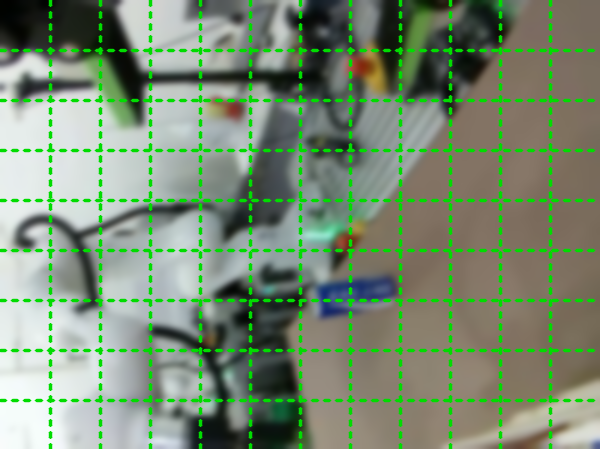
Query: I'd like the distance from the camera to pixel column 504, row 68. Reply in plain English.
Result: About 456 millimeters.
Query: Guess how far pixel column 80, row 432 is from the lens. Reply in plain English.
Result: 485 millimeters, roughly.
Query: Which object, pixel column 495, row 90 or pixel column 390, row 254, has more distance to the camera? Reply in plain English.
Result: Probably pixel column 390, row 254.
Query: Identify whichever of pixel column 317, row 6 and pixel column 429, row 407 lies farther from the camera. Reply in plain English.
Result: It's pixel column 317, row 6.
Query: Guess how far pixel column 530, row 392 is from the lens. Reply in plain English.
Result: Depth: 438 millimeters.
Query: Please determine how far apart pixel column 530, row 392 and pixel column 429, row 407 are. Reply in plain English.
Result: They're about 238 millimeters apart.
